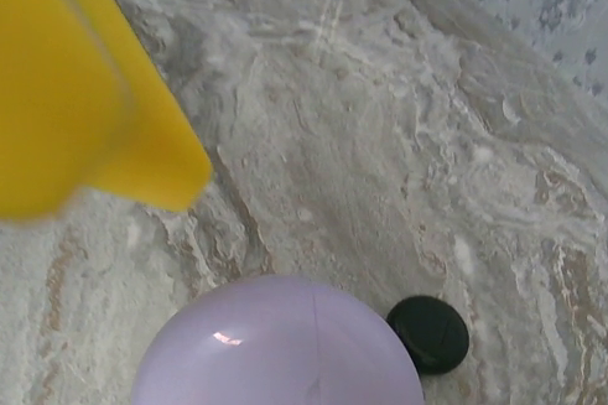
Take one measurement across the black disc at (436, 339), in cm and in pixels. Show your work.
True size ≈ 4.7 cm
Edge pixels: (411, 297), (454, 368)
Apparent size = √((454 − 411)² + (368 − 297)²) = 83 px
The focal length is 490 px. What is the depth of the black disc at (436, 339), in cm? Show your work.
Depth = focal length × true size ÷ apparent size = 490 × 4.7 ÷ 83 = 27.7 cm
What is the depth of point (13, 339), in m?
0.263
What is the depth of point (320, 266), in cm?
31.5
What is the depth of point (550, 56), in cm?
49.3
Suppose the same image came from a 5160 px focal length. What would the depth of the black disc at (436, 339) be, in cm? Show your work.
Depth = focal length × true size ÷ apparent size = 5160 × 4.7 ÷ 83 = 292.2 cm
